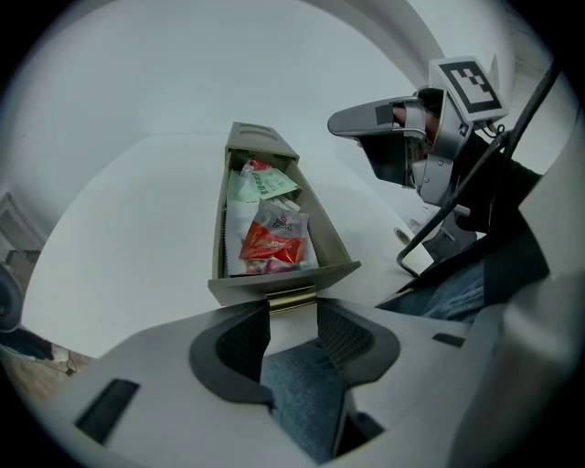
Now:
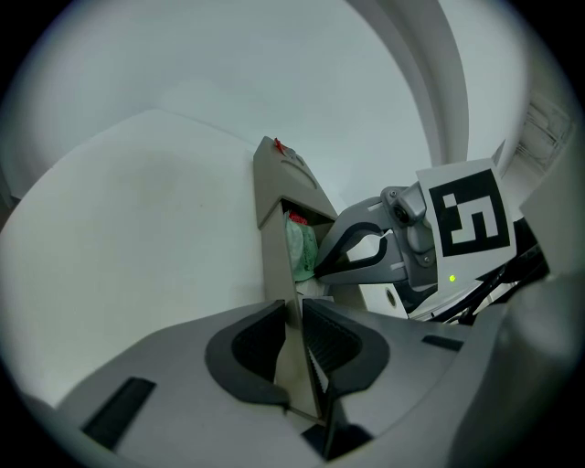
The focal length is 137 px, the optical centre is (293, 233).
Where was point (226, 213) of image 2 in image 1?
[200, 179]
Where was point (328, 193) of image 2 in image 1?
[317, 155]
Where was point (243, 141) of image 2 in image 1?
[222, 135]
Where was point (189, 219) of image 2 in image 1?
[172, 187]
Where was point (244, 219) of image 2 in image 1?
[215, 180]
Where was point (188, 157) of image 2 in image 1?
[174, 156]
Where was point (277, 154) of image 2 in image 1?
[238, 129]
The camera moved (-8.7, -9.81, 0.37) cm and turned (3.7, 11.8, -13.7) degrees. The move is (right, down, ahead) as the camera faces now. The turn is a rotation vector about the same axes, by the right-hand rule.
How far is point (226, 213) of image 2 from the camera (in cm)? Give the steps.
In image 1: (200, 179)
Lens distortion: too large to triangulate
Estimated depth ≈ 17.8 cm
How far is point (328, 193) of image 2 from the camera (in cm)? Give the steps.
In image 1: (317, 155)
Lens distortion: too large to triangulate
Estimated depth ≈ 54.4 cm
